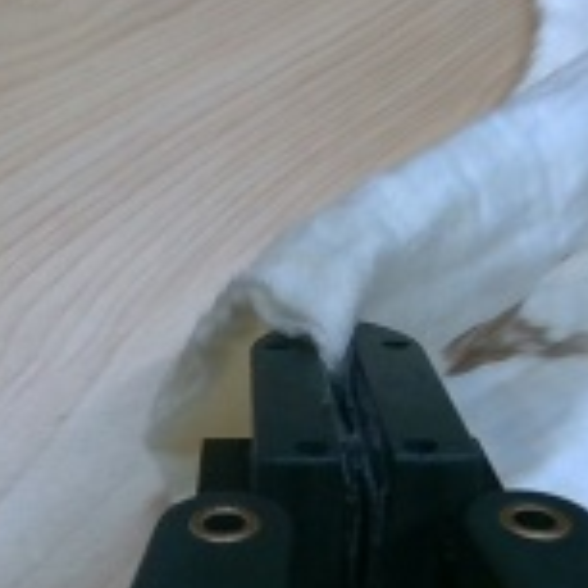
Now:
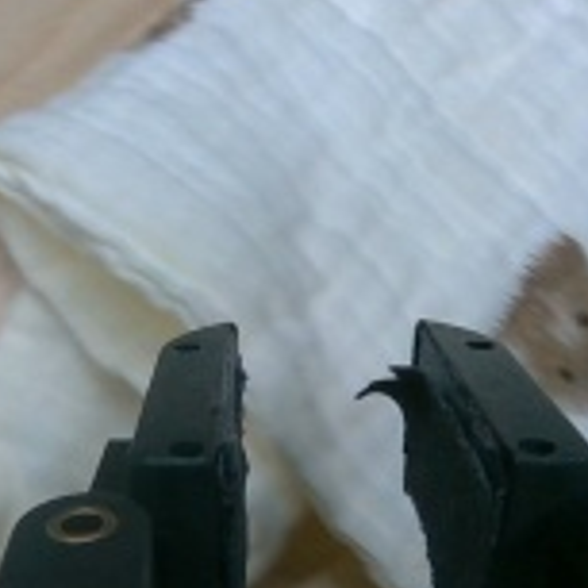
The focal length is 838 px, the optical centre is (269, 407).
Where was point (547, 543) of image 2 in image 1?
on the gripper
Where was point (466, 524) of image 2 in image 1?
on the gripper
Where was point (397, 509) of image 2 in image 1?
out of view
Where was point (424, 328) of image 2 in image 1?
on the gripper
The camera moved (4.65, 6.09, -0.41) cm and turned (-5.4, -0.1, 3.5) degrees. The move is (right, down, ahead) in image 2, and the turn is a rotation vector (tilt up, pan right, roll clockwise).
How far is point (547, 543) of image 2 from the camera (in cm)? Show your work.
Same point in image 1: it moves with the camera, so can't triangulate
Estimated depth ≈ 7.8 cm
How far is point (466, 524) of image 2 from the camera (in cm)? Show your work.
Same point in image 1: it moves with the camera, so can't triangulate
Estimated depth ≈ 8.6 cm
